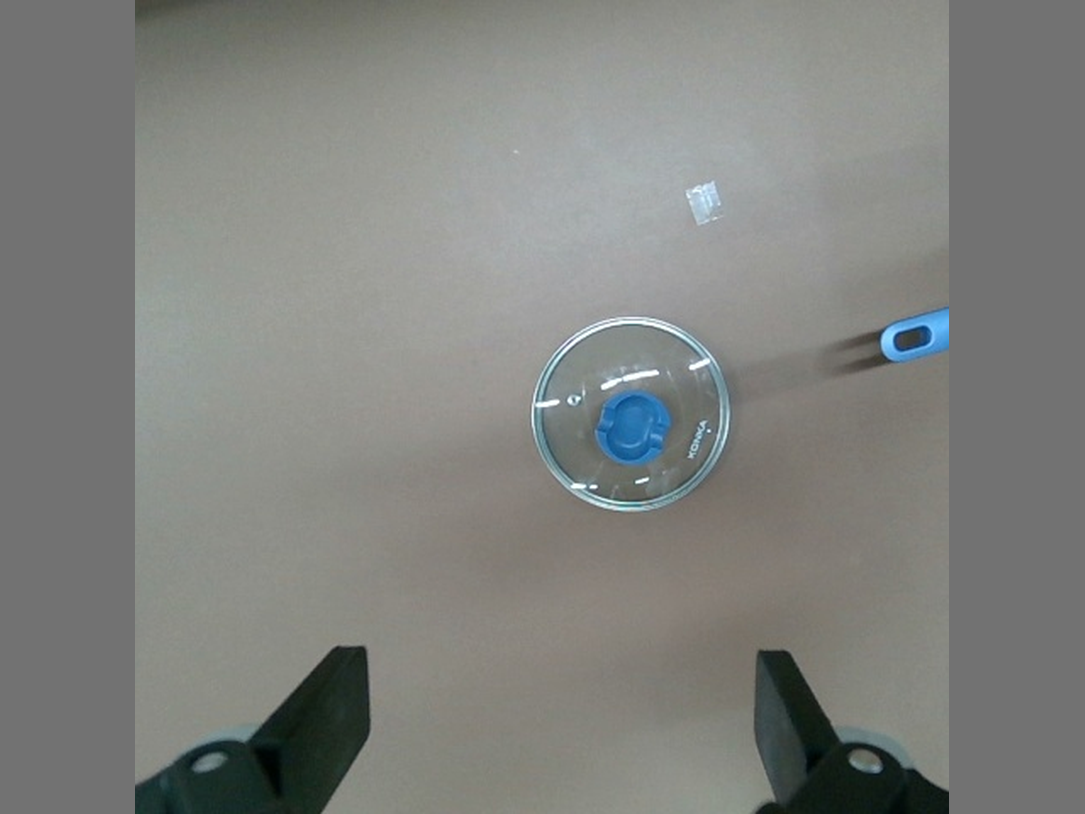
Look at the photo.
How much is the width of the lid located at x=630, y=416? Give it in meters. My estimate is 0.168 m.
